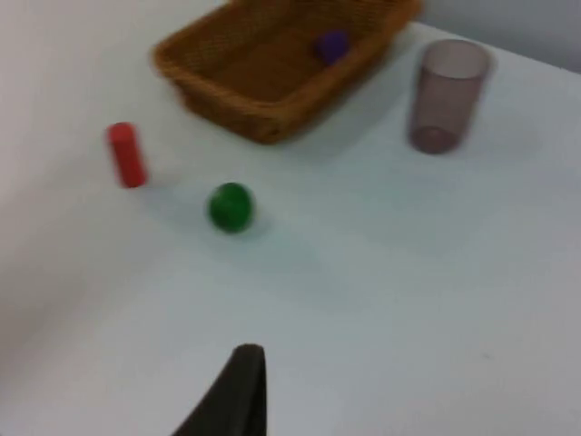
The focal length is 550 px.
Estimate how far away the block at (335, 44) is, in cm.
67.6
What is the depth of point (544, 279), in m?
0.479
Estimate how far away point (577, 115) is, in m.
0.623
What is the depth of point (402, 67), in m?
0.691
